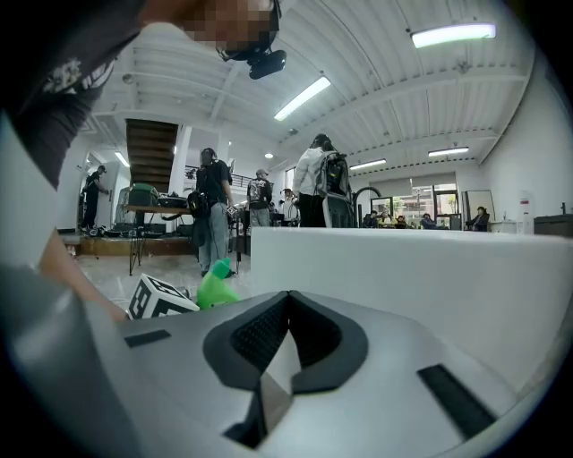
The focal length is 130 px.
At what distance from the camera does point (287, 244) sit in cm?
30.2

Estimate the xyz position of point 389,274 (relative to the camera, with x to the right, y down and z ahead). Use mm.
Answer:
(133, 64, 147)

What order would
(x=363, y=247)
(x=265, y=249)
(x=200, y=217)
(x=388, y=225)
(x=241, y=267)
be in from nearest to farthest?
(x=363, y=247), (x=265, y=249), (x=200, y=217), (x=241, y=267), (x=388, y=225)

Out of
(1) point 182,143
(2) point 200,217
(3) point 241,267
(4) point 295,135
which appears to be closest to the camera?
(2) point 200,217

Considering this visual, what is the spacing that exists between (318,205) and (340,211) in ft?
0.689

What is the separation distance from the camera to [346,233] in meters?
0.198

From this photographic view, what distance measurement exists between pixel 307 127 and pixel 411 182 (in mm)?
4118

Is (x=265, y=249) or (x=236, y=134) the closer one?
(x=265, y=249)

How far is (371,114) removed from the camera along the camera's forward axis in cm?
208.7

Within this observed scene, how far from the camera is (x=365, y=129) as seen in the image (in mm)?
2609

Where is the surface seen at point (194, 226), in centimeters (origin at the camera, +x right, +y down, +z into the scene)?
(-98.9, 1.5, 127.9)

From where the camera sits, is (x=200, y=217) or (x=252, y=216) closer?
(x=200, y=217)

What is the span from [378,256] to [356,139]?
4130mm

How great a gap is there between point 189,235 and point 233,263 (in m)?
1.426

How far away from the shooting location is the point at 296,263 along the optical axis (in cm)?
28.0

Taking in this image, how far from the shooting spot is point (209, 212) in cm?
126.2

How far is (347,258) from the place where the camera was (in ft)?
0.639

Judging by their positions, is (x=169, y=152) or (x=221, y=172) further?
(x=169, y=152)

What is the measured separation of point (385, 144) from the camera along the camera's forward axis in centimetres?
302.5

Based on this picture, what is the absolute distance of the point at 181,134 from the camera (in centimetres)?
232.5

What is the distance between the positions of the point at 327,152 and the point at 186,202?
1.598m

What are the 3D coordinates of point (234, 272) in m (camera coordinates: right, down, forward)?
(-0.636, 0.560, 1.502)

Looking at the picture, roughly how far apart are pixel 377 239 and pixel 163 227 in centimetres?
343.0
